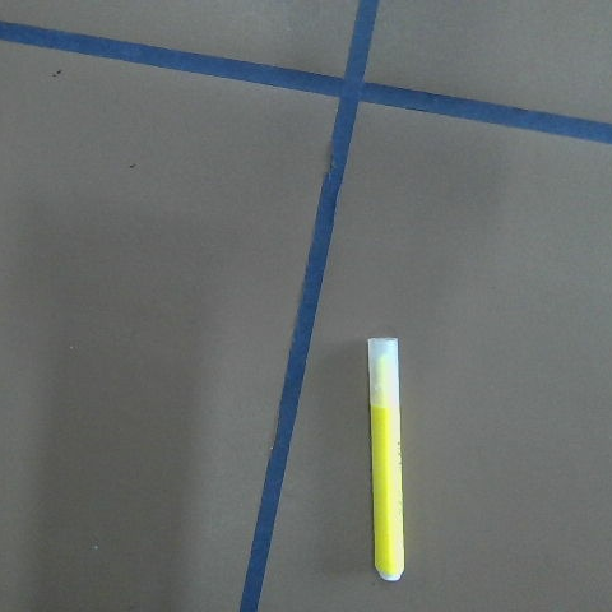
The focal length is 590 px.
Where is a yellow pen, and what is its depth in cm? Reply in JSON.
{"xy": [383, 349], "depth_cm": 31.9}
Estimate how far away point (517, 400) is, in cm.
32.2
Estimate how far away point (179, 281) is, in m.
0.33
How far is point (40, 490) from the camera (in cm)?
34.0
